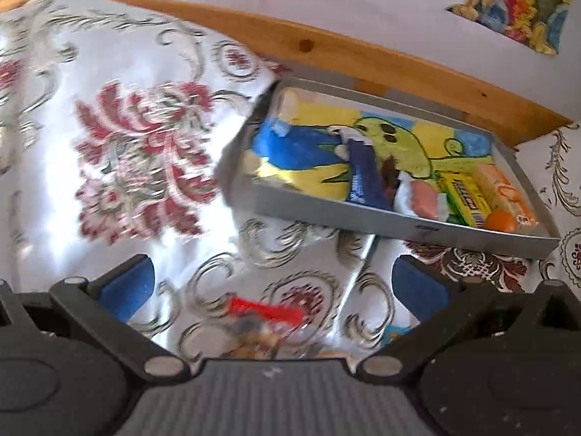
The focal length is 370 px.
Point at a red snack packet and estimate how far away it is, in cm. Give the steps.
Position in the image: (266, 314)
Edges: (228, 304), (304, 320)
Size in pixels = sqrt((304 - 228)^2 + (320 - 304)^2) = 78 px
Real size: about 6.0 cm
Depth = focal length * real size / size in pixels = 370 * 6.0 / 78 = 28.5 cm
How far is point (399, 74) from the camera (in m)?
0.506
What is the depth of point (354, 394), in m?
0.053
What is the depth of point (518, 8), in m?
0.489
